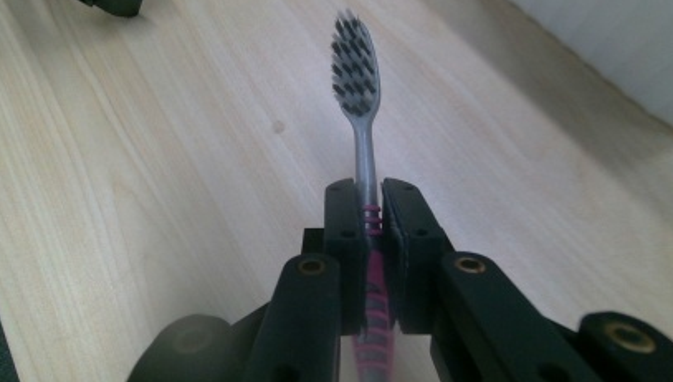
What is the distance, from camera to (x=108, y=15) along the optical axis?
0.651ft

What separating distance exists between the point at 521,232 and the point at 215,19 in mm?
184

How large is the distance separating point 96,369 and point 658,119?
0.258m

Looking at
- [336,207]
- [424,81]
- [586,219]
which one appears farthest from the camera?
[424,81]

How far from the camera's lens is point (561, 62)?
161 mm

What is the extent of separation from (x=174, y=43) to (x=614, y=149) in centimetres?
21.6

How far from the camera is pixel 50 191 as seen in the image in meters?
0.174

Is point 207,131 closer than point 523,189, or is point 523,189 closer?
point 523,189

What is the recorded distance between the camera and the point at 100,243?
0.540 feet

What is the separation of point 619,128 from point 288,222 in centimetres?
14.6

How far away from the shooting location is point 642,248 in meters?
0.139

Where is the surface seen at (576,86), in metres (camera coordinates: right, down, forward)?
(0.106, -0.046, 0.158)

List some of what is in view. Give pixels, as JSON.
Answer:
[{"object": "toothbrush", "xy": [356, 53]}]

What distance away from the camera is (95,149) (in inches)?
6.98

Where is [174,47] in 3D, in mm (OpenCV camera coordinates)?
(-87, -77, 190)

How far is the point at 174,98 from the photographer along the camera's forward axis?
18.2cm

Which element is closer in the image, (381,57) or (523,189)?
(523,189)

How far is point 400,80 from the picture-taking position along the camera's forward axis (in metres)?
0.169
